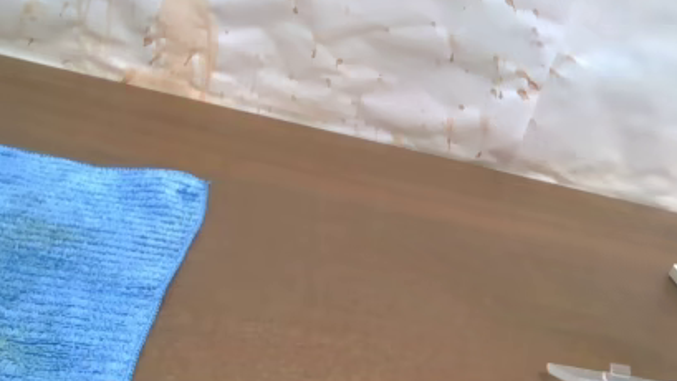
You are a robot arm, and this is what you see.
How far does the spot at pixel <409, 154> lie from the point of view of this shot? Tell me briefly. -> The camera sees the spot at pixel <409, 154> at a depth of 605 mm.
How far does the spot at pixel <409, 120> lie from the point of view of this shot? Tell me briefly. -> The camera sees the spot at pixel <409, 120> at a depth of 609 mm.
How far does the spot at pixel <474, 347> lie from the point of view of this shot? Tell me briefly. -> The camera sees the spot at pixel <474, 347> at a depth of 359 mm.
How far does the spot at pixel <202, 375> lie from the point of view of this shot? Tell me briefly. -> The camera sees the spot at pixel <202, 375> at a depth of 291 mm.
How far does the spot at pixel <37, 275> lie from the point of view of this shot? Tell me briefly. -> The camera sees the spot at pixel <37, 275> at a depth of 322 mm.
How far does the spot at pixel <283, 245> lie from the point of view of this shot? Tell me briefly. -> The camera sees the spot at pixel <283, 245> at a depth of 408 mm.
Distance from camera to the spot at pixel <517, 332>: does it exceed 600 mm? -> No.
